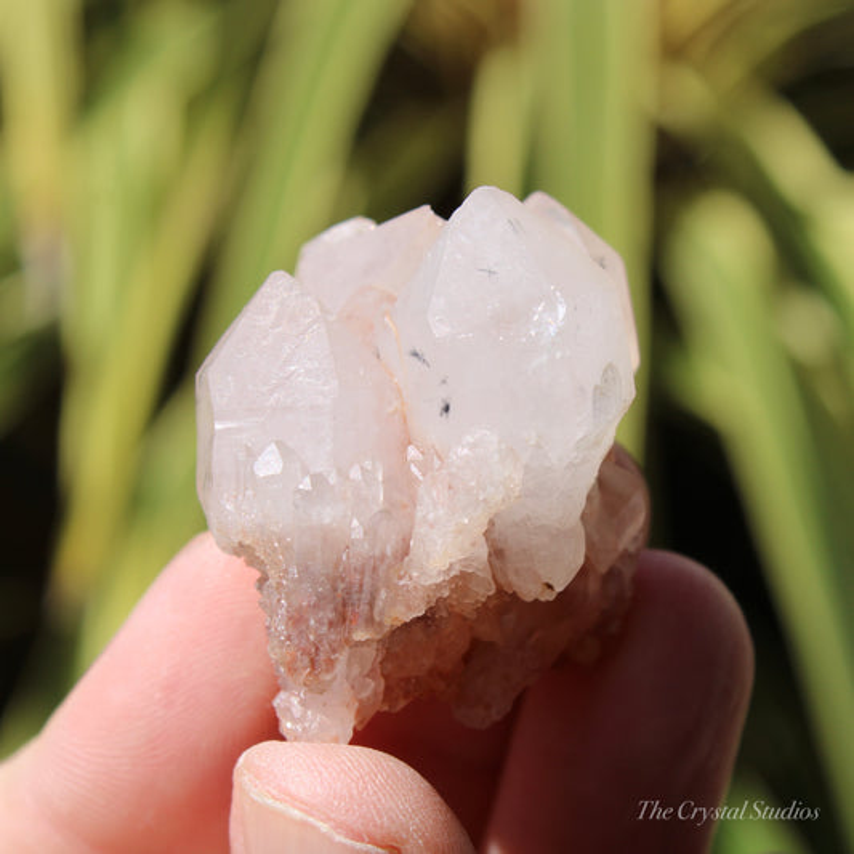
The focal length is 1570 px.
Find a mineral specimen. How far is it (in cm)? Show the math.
Position in the image: (428, 457)
Endpoints: (342, 741), (486, 188)
Size in the image = √((486 − 342)² + (741 − 188)²) = 571 px
Actual size ≈ 4.5 cm
Distance from the camera = focal length × actual size / size in the image = 1570 × 4.5 / 571 = 12.4 cm
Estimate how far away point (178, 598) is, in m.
0.147
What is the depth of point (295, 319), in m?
0.126
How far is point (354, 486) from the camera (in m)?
0.122
